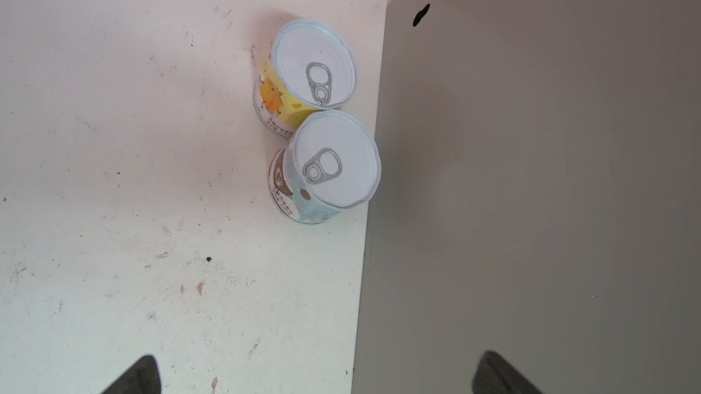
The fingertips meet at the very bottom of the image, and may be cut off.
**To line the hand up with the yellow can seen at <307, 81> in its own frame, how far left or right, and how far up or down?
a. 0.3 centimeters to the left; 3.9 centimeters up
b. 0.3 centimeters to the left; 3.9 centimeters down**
a

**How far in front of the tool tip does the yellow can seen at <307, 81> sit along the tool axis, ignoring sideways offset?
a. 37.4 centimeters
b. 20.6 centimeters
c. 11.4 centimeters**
b

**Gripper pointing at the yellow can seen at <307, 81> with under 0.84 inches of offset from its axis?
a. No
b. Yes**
a

